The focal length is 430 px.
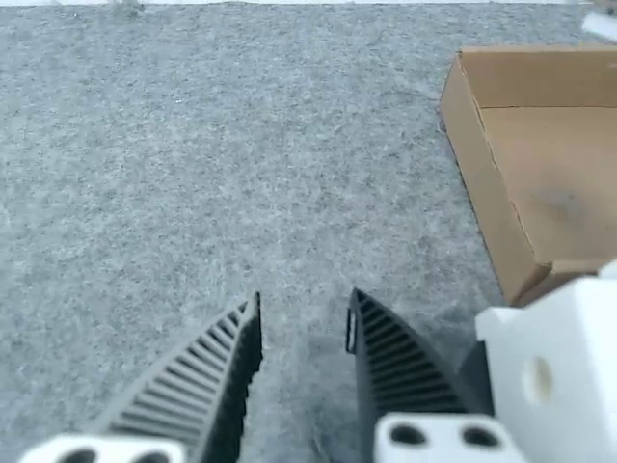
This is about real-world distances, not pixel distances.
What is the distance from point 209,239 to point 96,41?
0.598 ft

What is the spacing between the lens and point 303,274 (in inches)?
7.77

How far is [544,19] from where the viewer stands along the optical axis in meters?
0.311

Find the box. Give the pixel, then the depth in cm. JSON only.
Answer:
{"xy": [501, 203], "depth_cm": 19.5}

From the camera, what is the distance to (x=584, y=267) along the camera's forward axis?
176mm

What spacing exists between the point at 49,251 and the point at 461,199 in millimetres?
202

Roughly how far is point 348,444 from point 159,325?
91 mm

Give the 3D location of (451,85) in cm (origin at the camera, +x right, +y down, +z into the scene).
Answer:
(8.1, -8.5, 24.5)

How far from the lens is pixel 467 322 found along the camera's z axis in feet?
0.610

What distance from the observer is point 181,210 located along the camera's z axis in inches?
8.61

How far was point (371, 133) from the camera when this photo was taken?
0.796 ft

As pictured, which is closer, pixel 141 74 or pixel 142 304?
pixel 142 304

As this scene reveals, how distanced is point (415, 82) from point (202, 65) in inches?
5.25

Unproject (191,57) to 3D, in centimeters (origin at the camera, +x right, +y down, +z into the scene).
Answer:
(-7.5, -11.5, 28.1)

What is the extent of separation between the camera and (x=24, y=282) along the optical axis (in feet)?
0.660

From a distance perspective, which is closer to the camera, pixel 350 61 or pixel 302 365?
pixel 302 365

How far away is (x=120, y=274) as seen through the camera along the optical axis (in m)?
0.201
